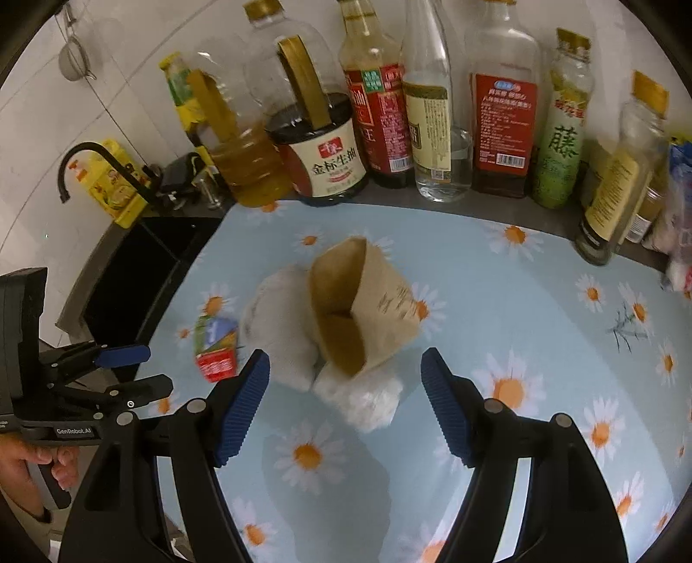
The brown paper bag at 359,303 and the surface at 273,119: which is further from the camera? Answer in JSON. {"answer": "surface at 273,119"}
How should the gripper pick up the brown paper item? Pinch it gently by its sides so the thin paper doesn't get crushed or torn.
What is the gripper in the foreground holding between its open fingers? Nothing, it's empty
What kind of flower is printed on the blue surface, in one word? Daisies
